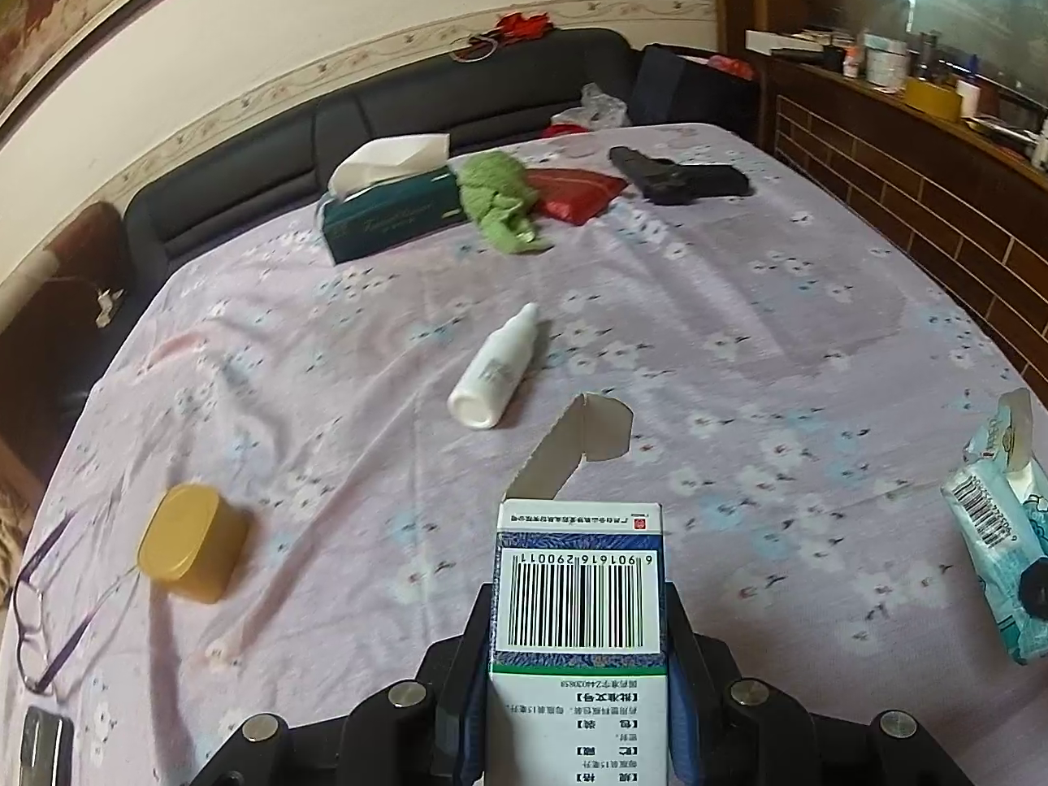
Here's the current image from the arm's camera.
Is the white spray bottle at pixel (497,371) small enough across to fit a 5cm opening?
yes
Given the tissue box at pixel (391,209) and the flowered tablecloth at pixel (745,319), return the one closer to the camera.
flowered tablecloth
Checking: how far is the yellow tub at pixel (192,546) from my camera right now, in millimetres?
206
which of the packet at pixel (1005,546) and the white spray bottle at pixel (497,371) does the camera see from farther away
white spray bottle
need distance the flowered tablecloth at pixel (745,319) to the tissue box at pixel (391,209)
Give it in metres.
0.337
